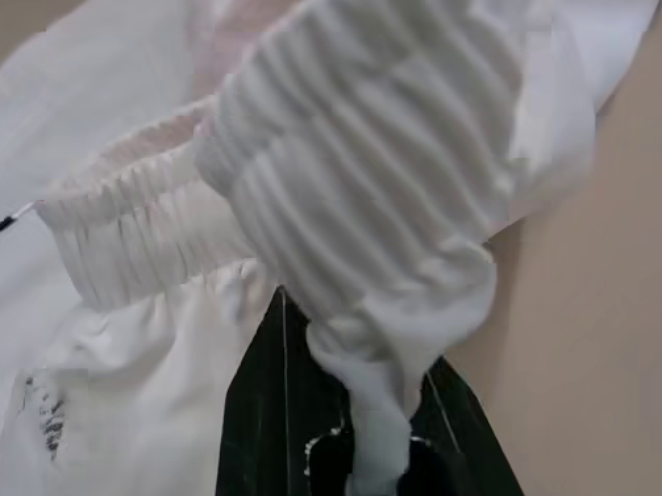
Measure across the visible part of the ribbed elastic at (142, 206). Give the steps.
Physical size ≈ 3.7 cm
Edge pixels: (116, 142), (174, 286)
Size in pixels = √((174 - 116)² + (286 - 142)²) = 155 px
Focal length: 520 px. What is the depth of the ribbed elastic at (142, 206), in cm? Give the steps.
Distance = focal length × physical size / size in pixels = 520 × 3.7 / 155 = 12.4 cm
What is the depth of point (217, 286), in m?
0.117
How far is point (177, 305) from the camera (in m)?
0.121
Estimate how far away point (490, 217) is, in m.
0.062
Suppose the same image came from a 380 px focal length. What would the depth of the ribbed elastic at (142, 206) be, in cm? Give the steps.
Distance = focal length × physical size / size in pixels = 380 × 3.7 / 155 = 9.1 cm
